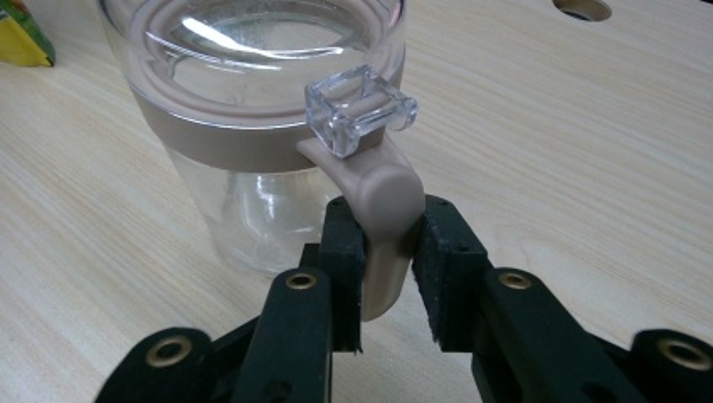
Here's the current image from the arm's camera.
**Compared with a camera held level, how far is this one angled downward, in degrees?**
Approx. 56 degrees

